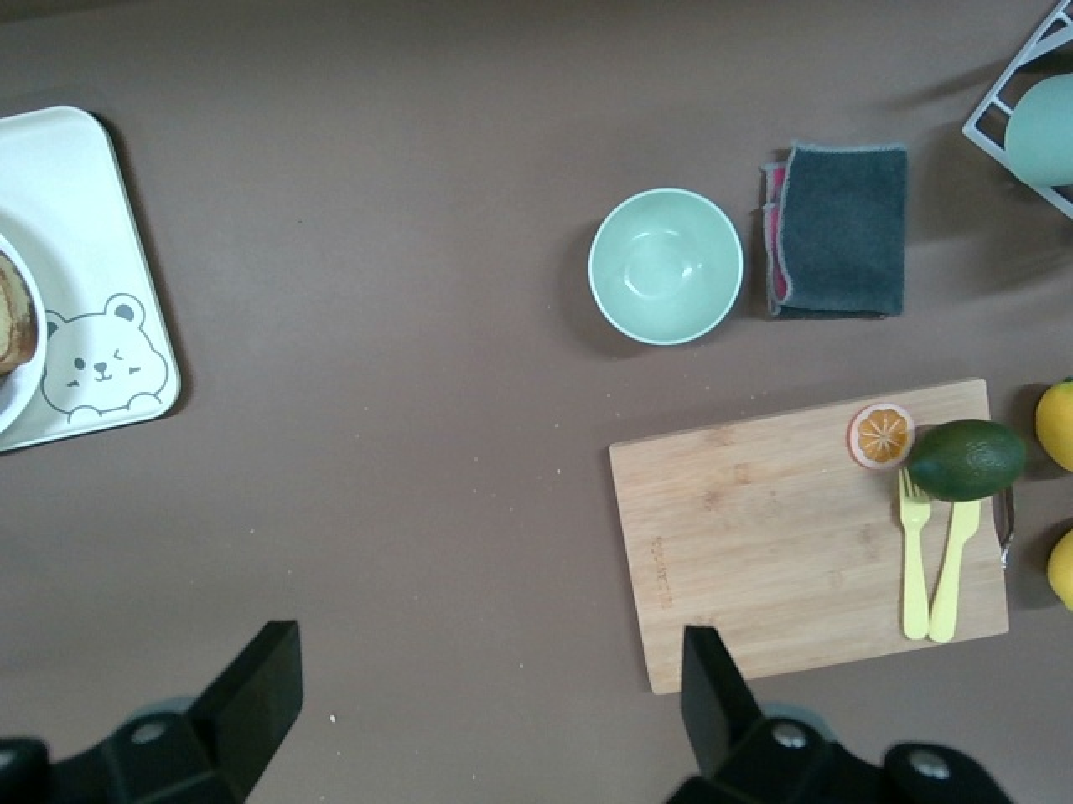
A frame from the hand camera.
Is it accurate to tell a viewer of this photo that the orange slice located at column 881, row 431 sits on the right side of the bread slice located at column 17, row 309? yes
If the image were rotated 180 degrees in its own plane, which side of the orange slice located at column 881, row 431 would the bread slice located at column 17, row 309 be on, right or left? right
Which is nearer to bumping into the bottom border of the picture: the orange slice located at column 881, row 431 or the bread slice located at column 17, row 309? the orange slice
